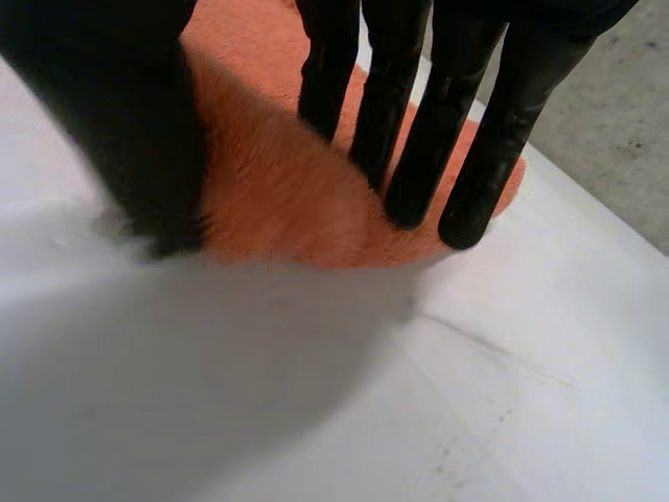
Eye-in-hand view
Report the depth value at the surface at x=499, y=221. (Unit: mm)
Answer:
271
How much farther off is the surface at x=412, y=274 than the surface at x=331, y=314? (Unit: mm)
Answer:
40
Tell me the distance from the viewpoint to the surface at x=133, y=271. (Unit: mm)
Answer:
106
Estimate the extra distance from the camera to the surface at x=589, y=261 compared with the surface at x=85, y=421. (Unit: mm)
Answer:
234
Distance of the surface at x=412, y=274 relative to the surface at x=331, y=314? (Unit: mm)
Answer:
53
